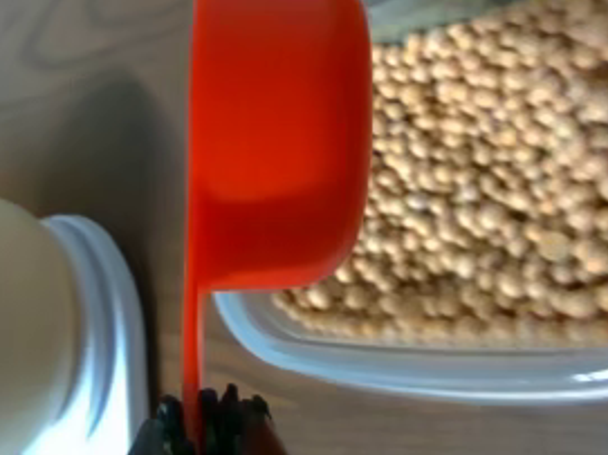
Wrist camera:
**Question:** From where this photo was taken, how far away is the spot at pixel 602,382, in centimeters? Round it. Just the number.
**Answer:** 17

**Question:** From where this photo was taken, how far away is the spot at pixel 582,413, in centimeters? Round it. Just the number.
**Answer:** 24

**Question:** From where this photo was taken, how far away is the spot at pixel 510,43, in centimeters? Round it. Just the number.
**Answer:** 20

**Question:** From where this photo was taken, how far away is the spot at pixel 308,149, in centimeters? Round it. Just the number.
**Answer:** 10

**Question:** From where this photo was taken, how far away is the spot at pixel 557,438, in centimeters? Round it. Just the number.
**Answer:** 25

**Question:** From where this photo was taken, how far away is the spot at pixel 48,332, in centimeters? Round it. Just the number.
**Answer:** 35

